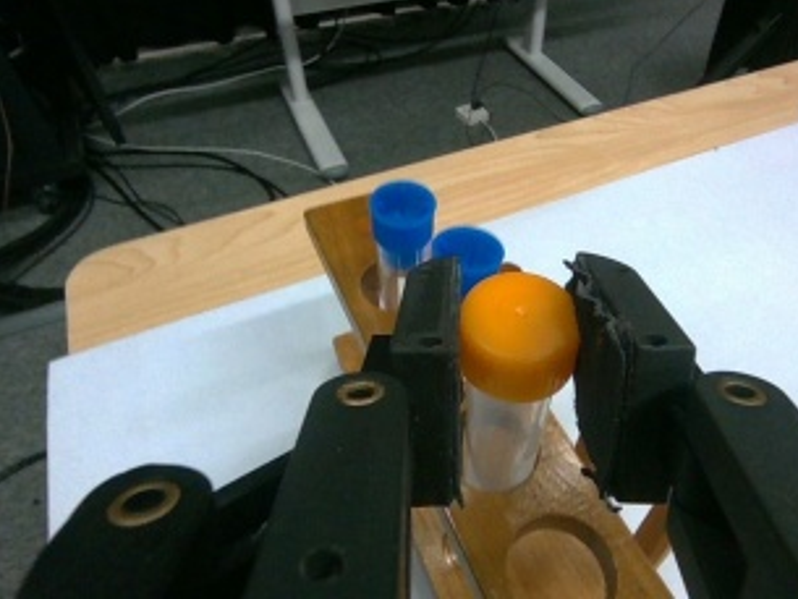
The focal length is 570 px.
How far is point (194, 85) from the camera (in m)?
1.69
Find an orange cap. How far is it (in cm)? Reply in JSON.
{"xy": [519, 330], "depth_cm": 9.2}
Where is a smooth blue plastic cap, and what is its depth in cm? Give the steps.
Pixel: (404, 200)
Opposite edges: (402, 181), (402, 252)
Apparent size = 252 − 181 = 71 px
Real size ≈ 1.8 cm
Depth = focal length × real size ÷ apparent size = 570 × 1.8 ÷ 71 = 14.5 cm
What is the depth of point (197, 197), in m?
1.34
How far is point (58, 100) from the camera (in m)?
1.25
